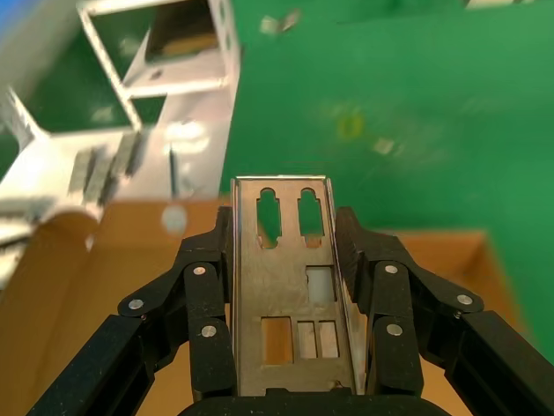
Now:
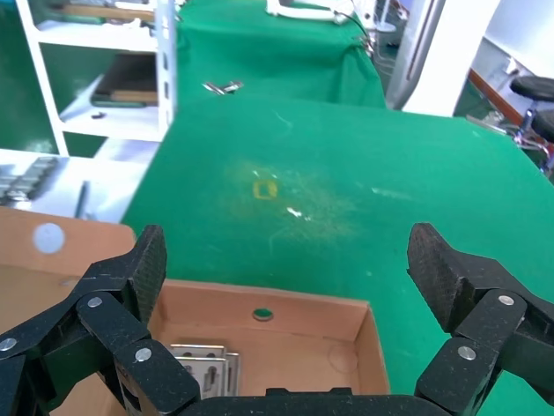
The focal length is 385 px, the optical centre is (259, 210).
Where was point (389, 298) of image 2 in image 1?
[502, 218]
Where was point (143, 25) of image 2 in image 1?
out of view
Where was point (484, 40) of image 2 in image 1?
out of view
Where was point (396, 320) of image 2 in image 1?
[513, 239]
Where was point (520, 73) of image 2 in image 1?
out of view
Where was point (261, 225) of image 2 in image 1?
[354, 164]
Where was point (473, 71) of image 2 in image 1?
out of view
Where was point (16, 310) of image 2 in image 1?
hidden
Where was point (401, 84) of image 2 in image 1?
out of view
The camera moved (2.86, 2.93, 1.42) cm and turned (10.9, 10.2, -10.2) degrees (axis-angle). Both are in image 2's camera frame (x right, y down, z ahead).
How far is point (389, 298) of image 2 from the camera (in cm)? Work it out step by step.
Same point in image 1: (502, 218)
Lens distortion: small
Without the rotation = (502, 218) rotated by (-10.9, -10.2, 10.2) degrees = (410, 323)
Disparity in y = 323 - 298 = 25 px
Pixels from centre = 323 - 210 = 113 px
Depth = (focal length * move down - pixels from centre * move ahead) / disparity = (385 * 2.93 - 113 * 1.42) / 25 = (1128.05 - 160.46) / 25 = 967.59 / 25 = 38.7 cm
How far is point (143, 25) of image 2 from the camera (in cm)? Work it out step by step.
Same point in image 1: out of view, so can't triangulate
Estimated depth ≈ 128.1 cm
